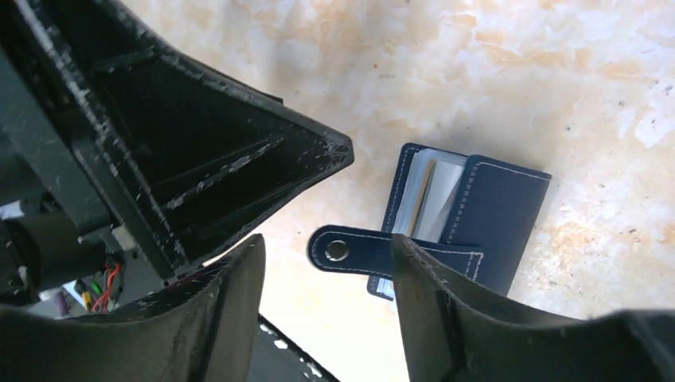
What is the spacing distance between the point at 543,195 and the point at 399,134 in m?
0.088

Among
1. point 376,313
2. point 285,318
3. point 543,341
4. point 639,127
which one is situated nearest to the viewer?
point 543,341

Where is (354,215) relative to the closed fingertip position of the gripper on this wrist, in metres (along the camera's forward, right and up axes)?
(0.086, 0.015, 0.006)

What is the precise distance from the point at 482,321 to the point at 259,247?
3.50 inches

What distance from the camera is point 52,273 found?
257 mm

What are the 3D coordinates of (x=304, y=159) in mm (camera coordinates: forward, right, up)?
(133, -13, 13)

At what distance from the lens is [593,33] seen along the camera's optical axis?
0.177m

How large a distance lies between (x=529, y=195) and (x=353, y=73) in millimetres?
127

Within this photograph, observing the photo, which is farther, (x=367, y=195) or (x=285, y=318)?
(x=285, y=318)

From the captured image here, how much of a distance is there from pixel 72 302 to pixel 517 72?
0.443 m

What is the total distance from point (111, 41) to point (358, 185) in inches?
6.45

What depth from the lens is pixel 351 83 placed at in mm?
223

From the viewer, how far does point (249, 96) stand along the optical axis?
11.1cm

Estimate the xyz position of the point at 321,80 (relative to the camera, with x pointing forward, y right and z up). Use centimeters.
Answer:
(23.0, -1.1, 7.5)

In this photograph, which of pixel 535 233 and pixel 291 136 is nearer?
pixel 291 136

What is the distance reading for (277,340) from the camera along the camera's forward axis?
0.269 meters

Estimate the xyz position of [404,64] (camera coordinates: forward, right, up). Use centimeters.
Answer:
(21.1, 4.1, 7.9)

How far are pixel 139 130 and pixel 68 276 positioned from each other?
9.71 inches

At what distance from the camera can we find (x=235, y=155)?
0.118 metres

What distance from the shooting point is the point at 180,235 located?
11.4 centimetres

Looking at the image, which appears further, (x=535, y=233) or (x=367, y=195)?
(x=367, y=195)

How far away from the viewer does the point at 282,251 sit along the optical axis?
0.258 m

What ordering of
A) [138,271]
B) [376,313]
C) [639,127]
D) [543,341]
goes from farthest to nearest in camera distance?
[138,271]
[376,313]
[639,127]
[543,341]

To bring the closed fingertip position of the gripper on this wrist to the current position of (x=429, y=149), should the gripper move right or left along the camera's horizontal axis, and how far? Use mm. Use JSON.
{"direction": "right", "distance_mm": 58}

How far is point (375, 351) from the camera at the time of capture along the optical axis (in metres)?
0.244

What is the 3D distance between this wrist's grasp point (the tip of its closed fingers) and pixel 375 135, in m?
0.098

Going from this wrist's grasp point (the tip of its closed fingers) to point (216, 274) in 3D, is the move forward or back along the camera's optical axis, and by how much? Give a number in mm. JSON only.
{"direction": "back", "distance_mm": 52}
